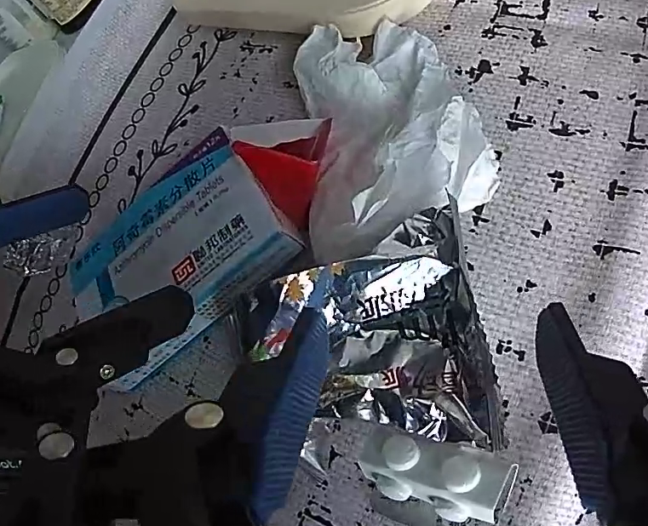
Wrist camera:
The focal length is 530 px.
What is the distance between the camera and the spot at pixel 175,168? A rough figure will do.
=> 217 millimetres
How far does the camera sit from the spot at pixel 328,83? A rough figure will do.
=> 199 millimetres
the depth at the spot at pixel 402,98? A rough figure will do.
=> 188 millimetres
